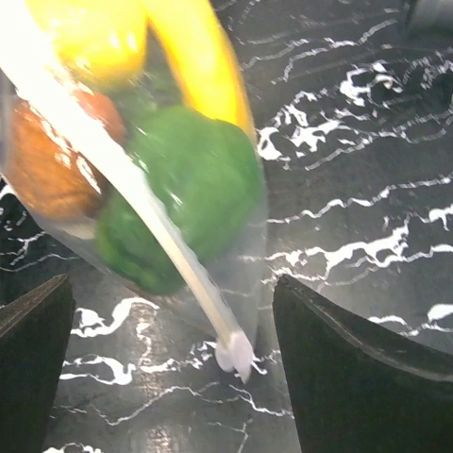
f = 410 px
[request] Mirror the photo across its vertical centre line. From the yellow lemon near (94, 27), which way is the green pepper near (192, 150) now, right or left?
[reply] left
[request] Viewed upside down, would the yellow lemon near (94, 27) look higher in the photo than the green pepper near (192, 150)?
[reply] no
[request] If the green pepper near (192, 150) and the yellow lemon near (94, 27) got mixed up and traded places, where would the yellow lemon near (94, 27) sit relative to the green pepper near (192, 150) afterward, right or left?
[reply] right
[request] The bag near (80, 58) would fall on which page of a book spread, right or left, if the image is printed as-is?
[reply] left
